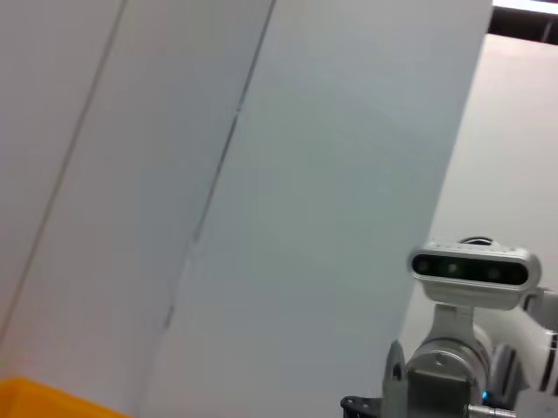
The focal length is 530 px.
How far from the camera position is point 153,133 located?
2.273 ft

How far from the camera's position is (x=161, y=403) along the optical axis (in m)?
0.92

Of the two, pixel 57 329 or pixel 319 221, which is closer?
pixel 57 329

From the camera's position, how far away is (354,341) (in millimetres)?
932

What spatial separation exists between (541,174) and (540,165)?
48mm

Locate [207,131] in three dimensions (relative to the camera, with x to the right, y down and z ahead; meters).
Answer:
(-0.107, -0.130, 0.855)

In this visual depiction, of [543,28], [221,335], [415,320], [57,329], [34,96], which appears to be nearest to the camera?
[34,96]

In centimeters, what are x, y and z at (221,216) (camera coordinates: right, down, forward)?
(-9.3, 0.9, 94.3)

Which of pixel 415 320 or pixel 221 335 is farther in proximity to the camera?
pixel 415 320

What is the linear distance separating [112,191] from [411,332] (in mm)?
2231

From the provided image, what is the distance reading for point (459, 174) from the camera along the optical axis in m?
2.88

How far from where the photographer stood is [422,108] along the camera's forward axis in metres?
0.97

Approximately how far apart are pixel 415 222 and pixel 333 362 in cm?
28.8

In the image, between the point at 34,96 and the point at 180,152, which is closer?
the point at 34,96

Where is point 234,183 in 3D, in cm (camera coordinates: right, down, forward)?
(-6.8, -5.0, 94.8)

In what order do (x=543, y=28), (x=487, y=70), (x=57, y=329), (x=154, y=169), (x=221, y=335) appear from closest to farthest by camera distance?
(x=57, y=329)
(x=154, y=169)
(x=221, y=335)
(x=487, y=70)
(x=543, y=28)

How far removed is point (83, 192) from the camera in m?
0.59

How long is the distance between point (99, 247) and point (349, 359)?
0.49 metres

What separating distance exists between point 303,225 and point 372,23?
1.291ft

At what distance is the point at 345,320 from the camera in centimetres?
93.5

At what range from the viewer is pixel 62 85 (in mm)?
509

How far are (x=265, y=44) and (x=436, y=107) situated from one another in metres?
0.33

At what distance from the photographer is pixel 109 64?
56.7 cm
